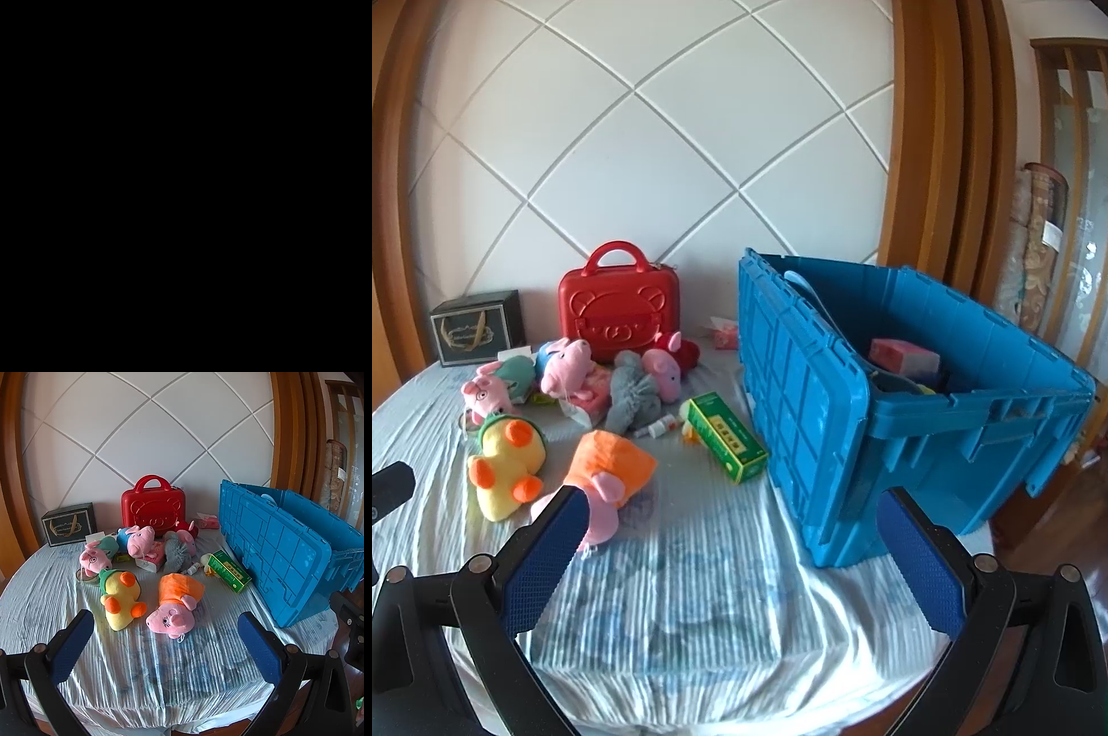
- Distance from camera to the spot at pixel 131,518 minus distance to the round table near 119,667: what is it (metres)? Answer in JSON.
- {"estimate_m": 0.425}
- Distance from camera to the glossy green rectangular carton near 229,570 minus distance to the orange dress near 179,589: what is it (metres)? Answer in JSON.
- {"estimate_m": 0.106}
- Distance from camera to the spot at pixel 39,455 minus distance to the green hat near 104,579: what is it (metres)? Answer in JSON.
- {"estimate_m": 0.117}
